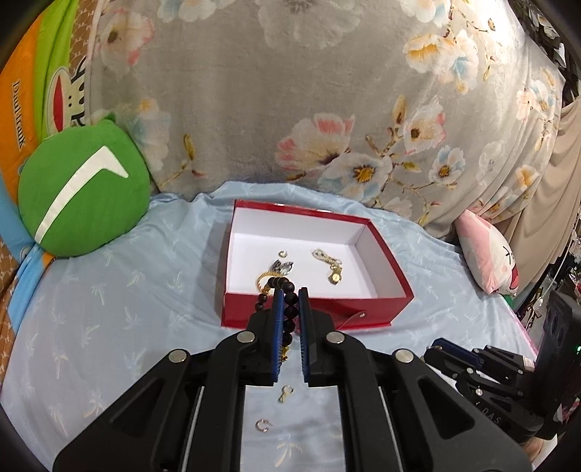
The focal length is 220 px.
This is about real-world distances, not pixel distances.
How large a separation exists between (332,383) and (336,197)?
1.983 feet

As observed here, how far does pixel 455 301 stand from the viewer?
49.8 cm

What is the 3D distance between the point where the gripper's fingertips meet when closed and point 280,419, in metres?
0.228

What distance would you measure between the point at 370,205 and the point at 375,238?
9.84 inches

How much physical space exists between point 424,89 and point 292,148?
0.393 m

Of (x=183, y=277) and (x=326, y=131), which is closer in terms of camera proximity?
(x=183, y=277)

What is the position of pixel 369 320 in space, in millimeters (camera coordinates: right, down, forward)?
(145, 154, 372)

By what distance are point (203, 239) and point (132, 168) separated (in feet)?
0.824

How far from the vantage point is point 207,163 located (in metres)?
0.505

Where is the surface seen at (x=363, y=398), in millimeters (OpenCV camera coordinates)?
(20, 45, 47)

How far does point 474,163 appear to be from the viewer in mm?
566

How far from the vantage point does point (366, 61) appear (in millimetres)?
361

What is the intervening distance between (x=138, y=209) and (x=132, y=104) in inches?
9.97

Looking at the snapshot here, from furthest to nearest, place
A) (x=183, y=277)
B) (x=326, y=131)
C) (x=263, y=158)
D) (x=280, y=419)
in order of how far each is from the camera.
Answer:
(x=263, y=158) → (x=326, y=131) → (x=183, y=277) → (x=280, y=419)

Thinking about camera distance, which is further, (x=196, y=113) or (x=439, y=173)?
(x=439, y=173)

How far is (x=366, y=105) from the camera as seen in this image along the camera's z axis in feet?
1.456

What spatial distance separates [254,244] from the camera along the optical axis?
19.44 inches

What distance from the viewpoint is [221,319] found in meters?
0.332

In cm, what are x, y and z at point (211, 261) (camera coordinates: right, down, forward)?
(-15.7, 5.1, 42.6)

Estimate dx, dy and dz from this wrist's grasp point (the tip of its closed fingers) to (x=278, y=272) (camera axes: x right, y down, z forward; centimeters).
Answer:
(-2.3, 3.7, 31.1)

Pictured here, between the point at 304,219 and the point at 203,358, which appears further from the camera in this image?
the point at 304,219

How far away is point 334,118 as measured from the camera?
0.466 m

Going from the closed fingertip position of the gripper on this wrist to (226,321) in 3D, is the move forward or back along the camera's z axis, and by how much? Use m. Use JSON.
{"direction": "forward", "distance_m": 0.190}

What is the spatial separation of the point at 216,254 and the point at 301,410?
13.10 inches

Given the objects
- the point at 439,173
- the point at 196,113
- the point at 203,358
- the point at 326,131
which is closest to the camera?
the point at 203,358

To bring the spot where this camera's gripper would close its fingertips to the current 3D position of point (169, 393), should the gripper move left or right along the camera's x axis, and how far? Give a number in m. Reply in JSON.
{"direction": "left", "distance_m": 0.034}

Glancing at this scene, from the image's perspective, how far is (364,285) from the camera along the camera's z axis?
18.60 inches
